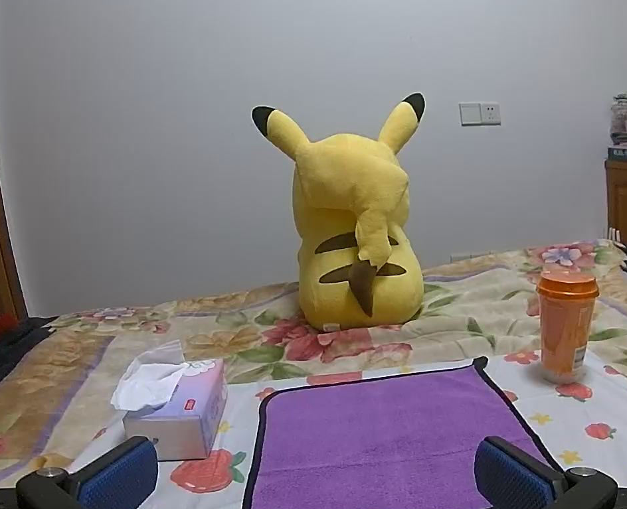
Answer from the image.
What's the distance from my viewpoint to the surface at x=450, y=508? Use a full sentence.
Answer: The distance between the lens and the surface at x=450, y=508 is 14.4 inches.
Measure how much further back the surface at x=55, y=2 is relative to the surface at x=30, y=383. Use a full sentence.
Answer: In this image, the surface at x=55, y=2 is behind the surface at x=30, y=383 by roughly 37.5 inches.
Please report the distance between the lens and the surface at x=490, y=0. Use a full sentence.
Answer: The picture puts the surface at x=490, y=0 at a depth of 68.8 inches.
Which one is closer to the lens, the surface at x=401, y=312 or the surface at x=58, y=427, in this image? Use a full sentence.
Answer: For the surface at x=401, y=312 versus the surface at x=58, y=427, closer to the camera is the surface at x=58, y=427.
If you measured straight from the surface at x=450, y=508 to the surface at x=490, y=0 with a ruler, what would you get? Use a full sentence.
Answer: The segment joining the surface at x=450, y=508 and the surface at x=490, y=0 has a length of 77.6 inches.
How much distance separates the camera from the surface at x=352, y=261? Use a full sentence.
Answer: Relative to the camera, the surface at x=352, y=261 sits at a depth of 34.0 inches.
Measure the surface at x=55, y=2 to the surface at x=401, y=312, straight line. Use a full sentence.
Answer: The distance of the surface at x=55, y=2 from the surface at x=401, y=312 is about 73.3 inches.
